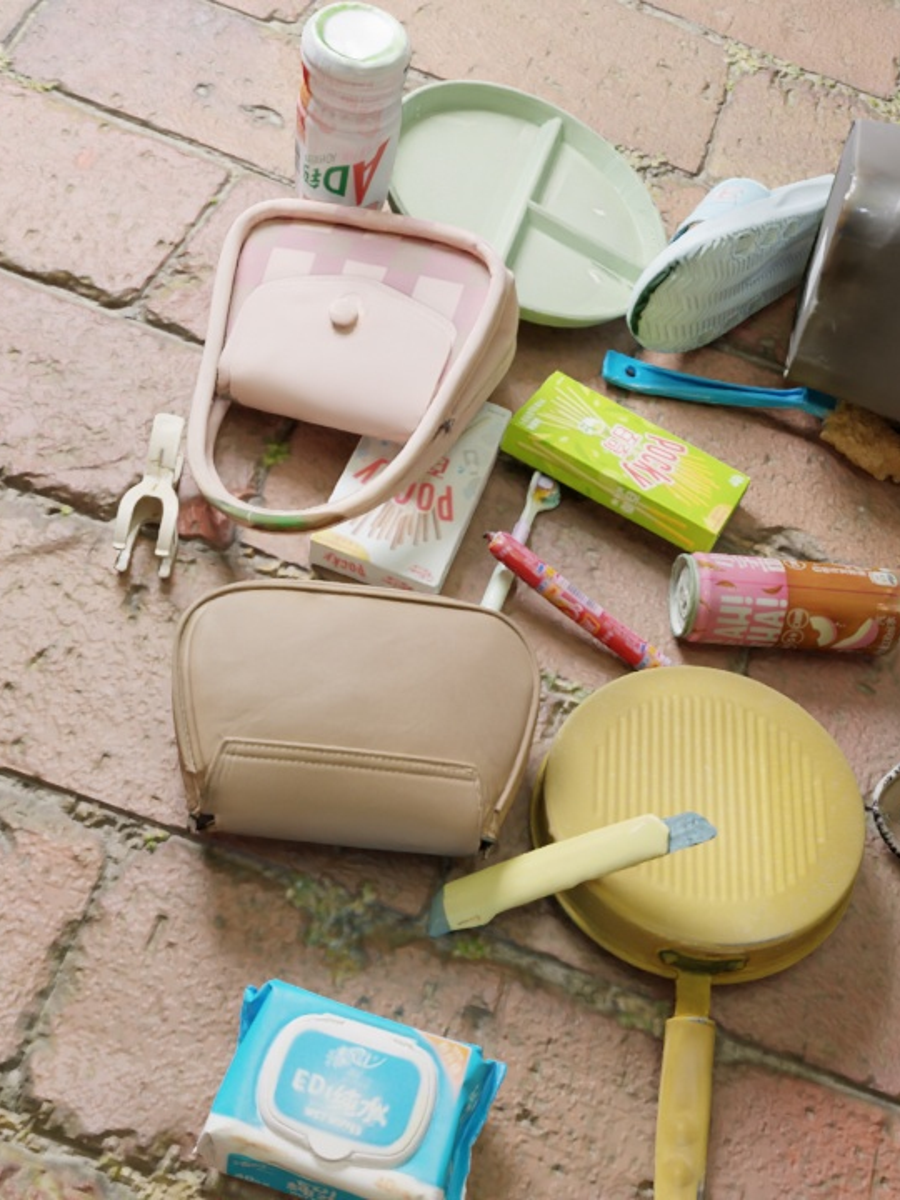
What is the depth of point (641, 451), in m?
1.013
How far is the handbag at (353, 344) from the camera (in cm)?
97.0
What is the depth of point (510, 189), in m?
1.102
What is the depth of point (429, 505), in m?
0.981
